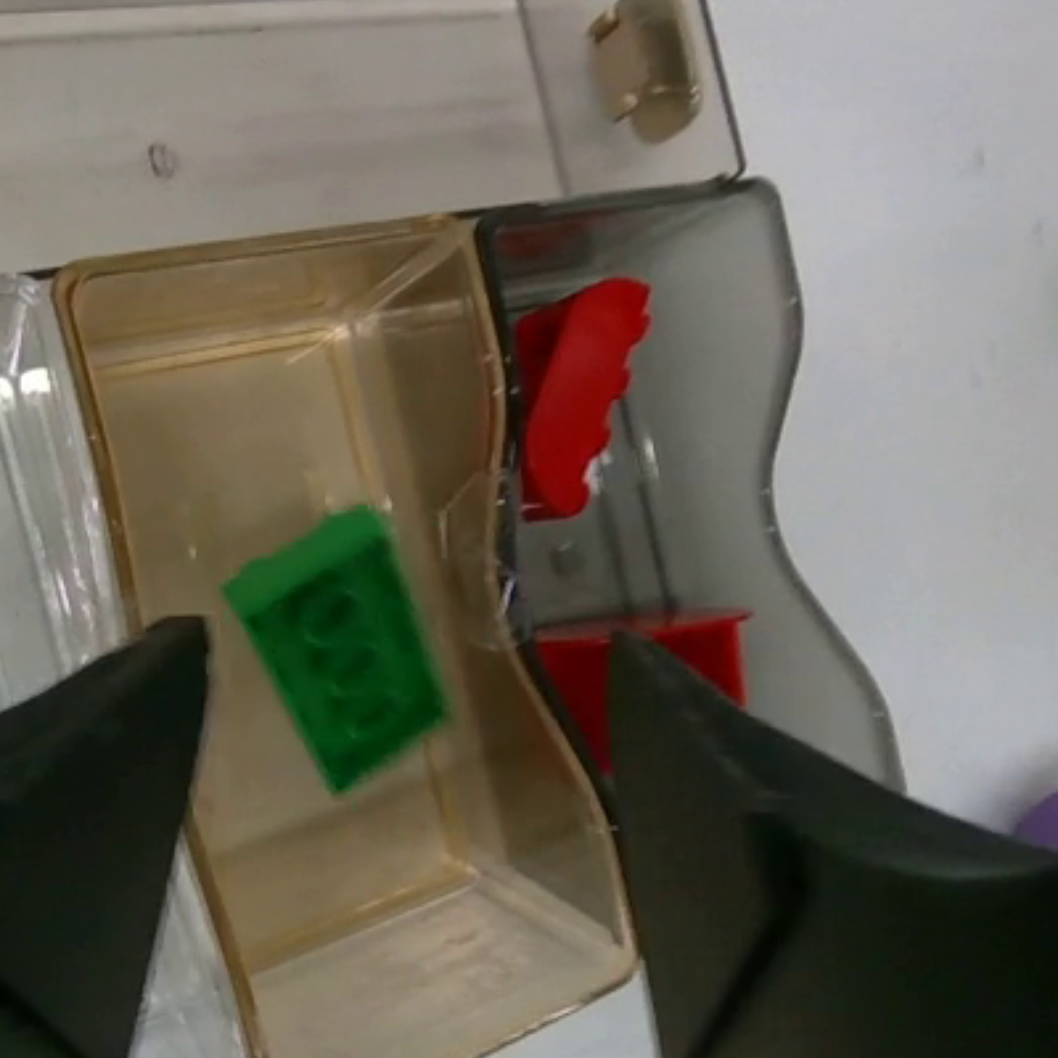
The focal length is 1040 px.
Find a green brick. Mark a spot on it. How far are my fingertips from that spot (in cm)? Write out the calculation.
Where the fingertips would meet: pixel (399, 652), depth: about 14.9 cm
Green brick: pixel (326, 612), depth: about 21.1 cm
Ahead = object depth - fingertip depth = 21.1 - 14.9 = 6.2 cm
Right of the fingertips: about -1.7 cm
Down from the fingertips: about -0.1 cm
Total distance = sqrt(ahead^2 + right^2 + down^2) = sqrt(6.2^2 + (-1.7)^2 + (-0.1)^2) = 6.4 cm
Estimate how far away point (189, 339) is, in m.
0.24
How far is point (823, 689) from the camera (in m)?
0.26
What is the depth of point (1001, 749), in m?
0.35
